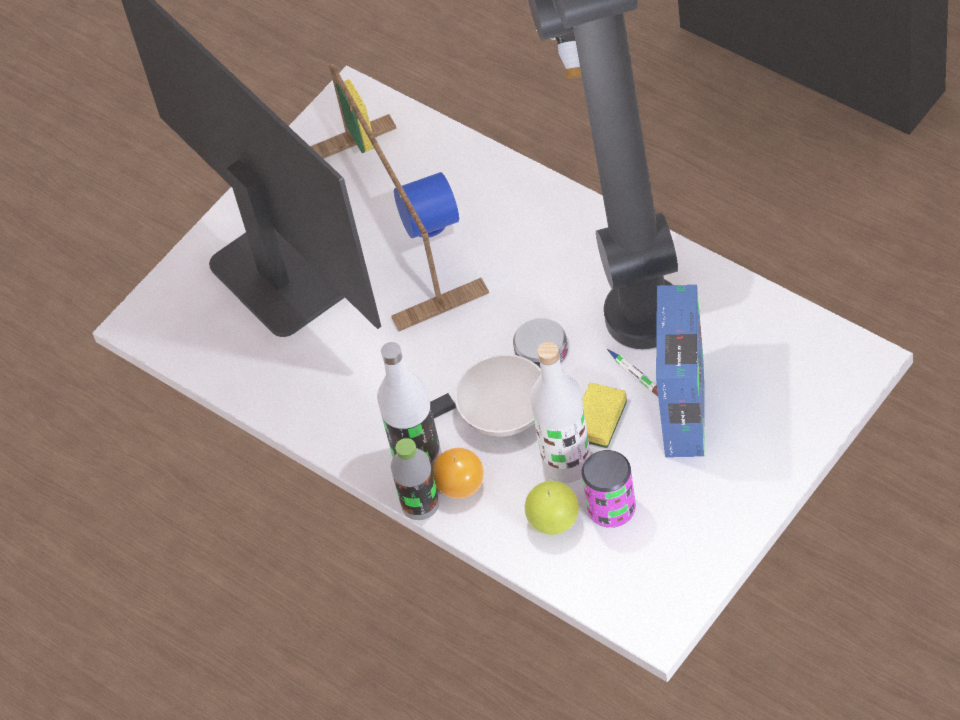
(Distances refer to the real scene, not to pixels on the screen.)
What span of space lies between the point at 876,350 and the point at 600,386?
0.435 m

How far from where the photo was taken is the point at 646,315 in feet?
13.883

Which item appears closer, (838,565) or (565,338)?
(565,338)

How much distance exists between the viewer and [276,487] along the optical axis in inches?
209.65

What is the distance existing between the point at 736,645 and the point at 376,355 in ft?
3.543

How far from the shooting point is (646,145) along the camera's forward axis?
571.0 centimetres

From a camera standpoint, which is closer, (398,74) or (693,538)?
(693,538)

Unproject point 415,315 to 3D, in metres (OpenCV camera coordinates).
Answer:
(-0.104, -0.072, 4.341)

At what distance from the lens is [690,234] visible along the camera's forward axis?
5562 millimetres

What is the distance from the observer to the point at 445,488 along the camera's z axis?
4103 mm

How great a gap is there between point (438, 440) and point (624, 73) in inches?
25.86

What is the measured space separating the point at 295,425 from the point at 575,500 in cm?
49.3

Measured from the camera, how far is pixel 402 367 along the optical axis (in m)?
3.972

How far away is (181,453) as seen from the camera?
17.712ft

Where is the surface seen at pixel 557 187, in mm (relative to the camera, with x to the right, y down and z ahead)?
(128, -286, 4472)

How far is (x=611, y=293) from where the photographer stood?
4291 millimetres

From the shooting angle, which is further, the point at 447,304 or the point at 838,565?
the point at 838,565
